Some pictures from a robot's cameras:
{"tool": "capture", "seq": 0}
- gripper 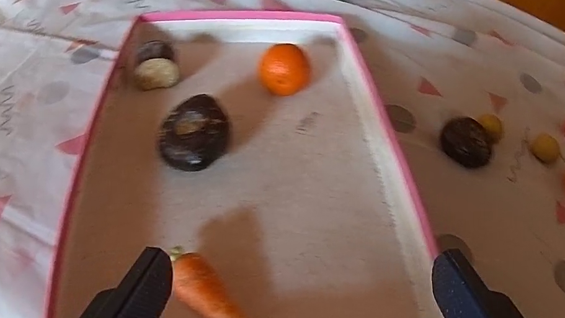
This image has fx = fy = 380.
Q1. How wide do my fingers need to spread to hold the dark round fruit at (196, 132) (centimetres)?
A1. 4.7 centimetres

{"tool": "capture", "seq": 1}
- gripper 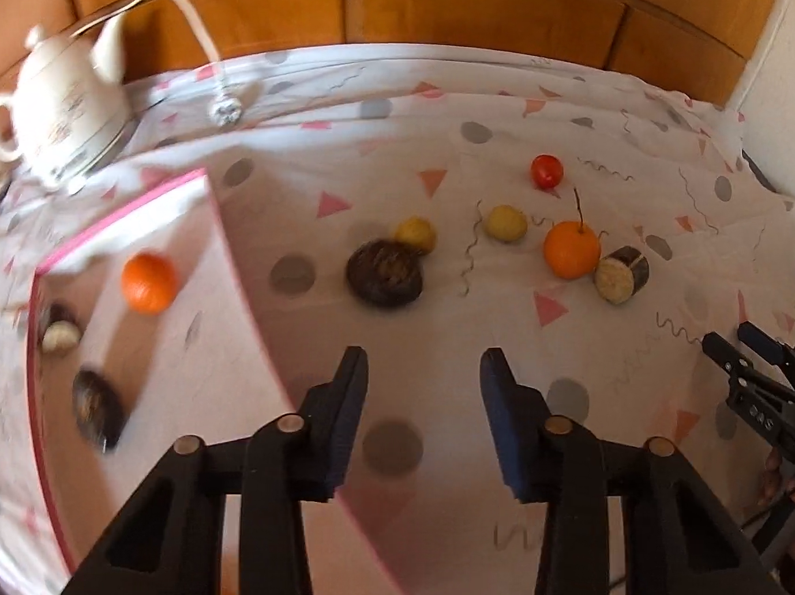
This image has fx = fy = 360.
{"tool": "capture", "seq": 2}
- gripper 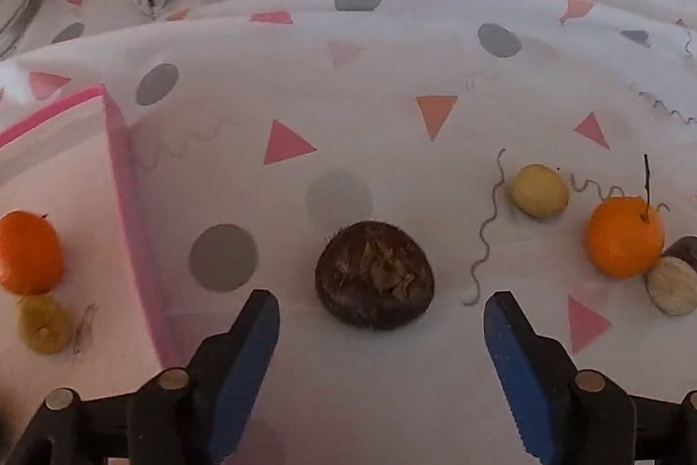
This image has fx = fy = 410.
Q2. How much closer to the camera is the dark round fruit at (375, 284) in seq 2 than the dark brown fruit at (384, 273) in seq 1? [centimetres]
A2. 5.0 centimetres

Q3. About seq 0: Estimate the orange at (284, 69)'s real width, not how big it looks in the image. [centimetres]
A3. 3.9 centimetres

